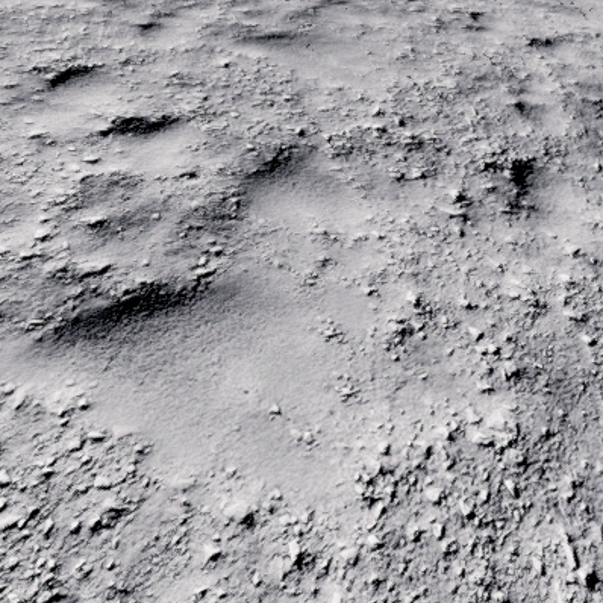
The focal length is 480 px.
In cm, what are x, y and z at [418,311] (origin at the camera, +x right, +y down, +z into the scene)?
(71, 6, 298)

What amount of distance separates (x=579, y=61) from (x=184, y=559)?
24.5 feet

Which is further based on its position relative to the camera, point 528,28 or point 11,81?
point 528,28

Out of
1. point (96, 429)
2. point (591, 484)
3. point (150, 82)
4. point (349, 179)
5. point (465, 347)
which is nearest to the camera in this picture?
point (96, 429)

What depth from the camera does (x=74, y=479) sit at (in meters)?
2.00

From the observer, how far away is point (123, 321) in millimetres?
2556

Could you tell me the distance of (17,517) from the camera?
1.88m

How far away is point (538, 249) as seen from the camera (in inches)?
142

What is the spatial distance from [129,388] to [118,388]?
0.05 metres

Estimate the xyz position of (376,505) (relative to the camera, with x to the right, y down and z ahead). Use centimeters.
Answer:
(32, 89, 215)

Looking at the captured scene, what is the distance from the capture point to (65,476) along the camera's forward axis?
2005mm

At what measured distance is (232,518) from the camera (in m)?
2.01

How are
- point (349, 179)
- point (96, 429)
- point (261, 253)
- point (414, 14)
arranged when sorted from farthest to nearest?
point (414, 14) → point (349, 179) → point (261, 253) → point (96, 429)

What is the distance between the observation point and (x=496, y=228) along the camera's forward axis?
370cm

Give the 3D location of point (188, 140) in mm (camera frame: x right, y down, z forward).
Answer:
(-903, -1289, 3806)

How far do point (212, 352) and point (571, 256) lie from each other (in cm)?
276

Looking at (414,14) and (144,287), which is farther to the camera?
(414,14)

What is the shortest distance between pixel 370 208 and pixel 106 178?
6.22 feet

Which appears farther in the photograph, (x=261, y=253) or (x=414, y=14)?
(x=414, y=14)

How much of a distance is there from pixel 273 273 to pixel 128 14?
13.7 feet

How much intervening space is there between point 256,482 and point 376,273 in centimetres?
156

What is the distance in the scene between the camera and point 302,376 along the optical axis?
2.52 metres

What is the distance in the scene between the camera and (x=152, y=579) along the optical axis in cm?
182
